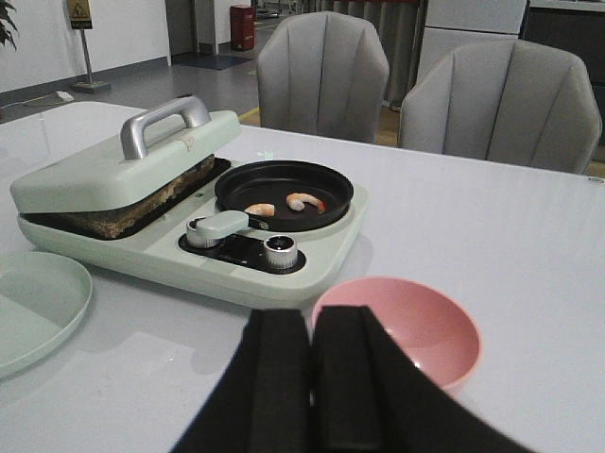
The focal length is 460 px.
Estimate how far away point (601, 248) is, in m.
0.608
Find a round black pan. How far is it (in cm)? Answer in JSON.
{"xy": [267, 181], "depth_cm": 60.9}
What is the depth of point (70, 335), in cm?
42.7
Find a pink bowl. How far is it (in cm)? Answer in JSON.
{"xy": [429, 326], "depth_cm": 40.5}
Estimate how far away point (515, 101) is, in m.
1.233
